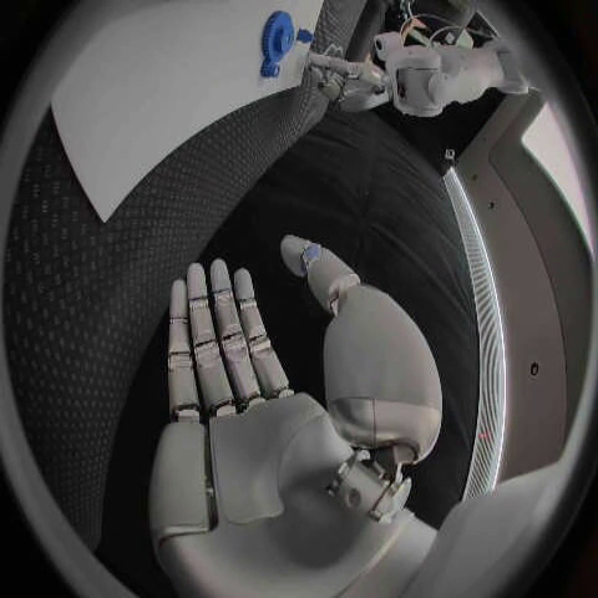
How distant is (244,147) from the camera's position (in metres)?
0.218

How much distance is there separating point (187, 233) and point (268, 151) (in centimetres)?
22.8

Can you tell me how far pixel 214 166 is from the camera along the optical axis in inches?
7.04

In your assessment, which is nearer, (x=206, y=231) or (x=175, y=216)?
(x=175, y=216)

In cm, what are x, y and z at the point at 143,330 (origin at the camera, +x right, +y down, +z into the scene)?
(-19.1, 3.4, 16.0)

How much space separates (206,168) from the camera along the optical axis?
6.52 inches

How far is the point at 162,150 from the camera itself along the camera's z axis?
0.094m

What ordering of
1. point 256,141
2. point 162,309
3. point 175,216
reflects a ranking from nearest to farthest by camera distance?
point 175,216
point 162,309
point 256,141

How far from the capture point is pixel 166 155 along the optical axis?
0.331 ft

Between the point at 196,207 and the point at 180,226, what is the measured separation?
0.030 metres

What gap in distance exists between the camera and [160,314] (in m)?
0.188

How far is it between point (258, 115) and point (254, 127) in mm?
18

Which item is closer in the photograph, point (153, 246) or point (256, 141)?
point (153, 246)

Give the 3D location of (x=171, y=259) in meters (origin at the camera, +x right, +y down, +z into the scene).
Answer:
(-0.155, -0.038, 0.176)

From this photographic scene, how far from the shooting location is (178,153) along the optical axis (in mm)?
117

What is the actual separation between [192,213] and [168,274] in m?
0.070

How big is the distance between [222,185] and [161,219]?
0.364ft

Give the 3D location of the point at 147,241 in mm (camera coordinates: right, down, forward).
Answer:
(-148, -46, 127)

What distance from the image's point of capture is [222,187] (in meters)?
0.218

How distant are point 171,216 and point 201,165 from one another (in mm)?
59

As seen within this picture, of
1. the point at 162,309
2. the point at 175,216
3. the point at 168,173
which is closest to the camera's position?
the point at 168,173

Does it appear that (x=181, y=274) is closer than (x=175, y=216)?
No

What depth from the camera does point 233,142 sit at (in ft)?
0.615
